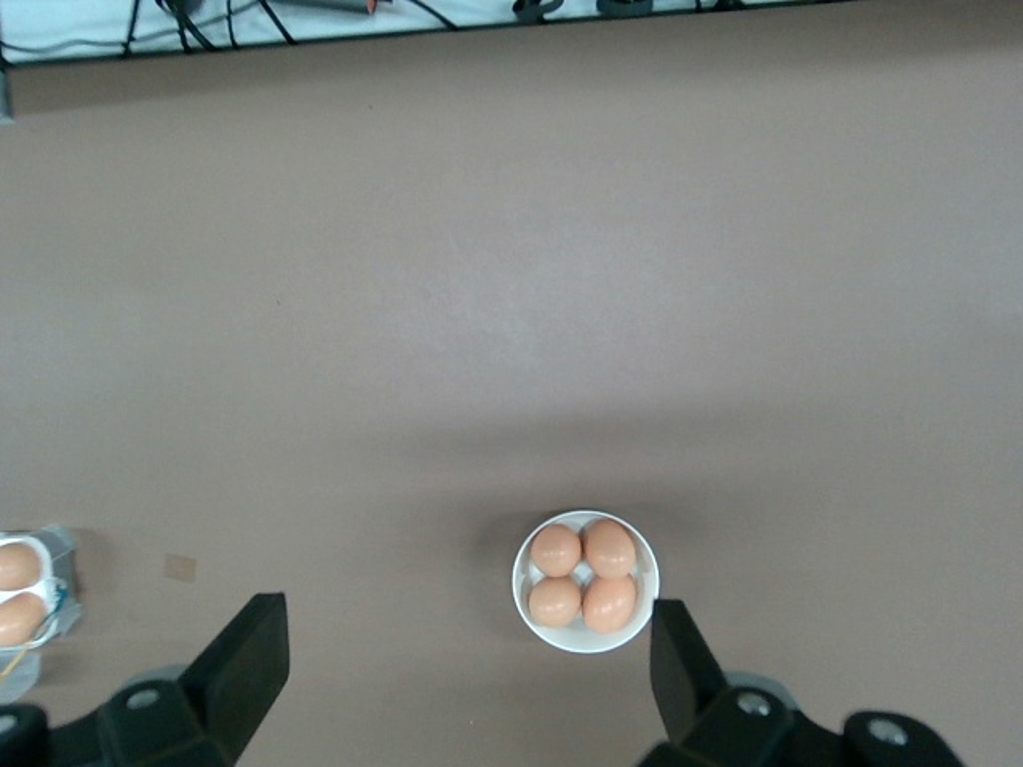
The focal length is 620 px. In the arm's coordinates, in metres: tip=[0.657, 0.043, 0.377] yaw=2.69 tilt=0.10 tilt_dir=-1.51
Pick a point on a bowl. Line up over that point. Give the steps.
Bowl: pixel (585, 639)
Where the gripper would land: (521, 441)
Offset right in the image ≈ 0.053 m
Offset up in the image ≈ -0.161 m
Image right, in the arm's axes = (cos(yaw), sin(yaw)) = (cos(2.69), sin(2.69)) = (-0.900, 0.436)
Image up, in the arm's axes = (-sin(yaw), cos(yaw)) = (-0.436, -0.900)
Move = offset right × image right + offset up × image up = 0.053 × (-0.900, 0.436) + (-0.161) × (-0.436, -0.900) = (0.022, 0.168) m
Target = tip + move = (0.657, 0.043) + (0.022, 0.168) = (0.679, 0.211) m
Length of the move = √(0.022² + 0.168²) = 0.169 m
Lined up before the move (within 0.02 m)? 0.169 ≥ 0.02, so no
